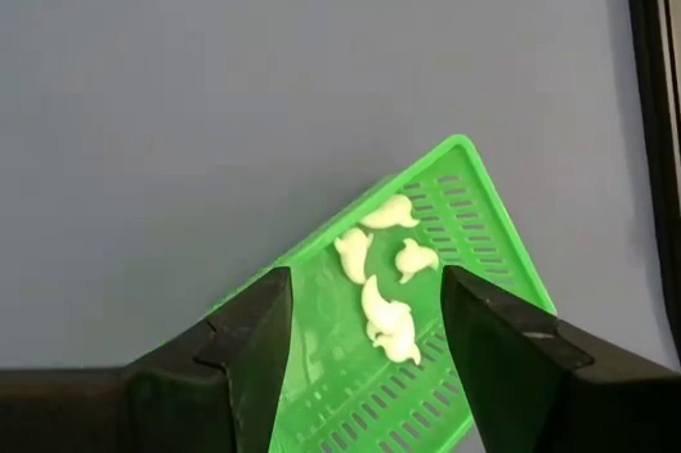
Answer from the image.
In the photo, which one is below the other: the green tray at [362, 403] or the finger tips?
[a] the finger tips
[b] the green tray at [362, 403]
b

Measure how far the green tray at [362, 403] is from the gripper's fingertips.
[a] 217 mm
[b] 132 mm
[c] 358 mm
b

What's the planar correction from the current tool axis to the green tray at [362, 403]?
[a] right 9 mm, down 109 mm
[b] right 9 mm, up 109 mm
a

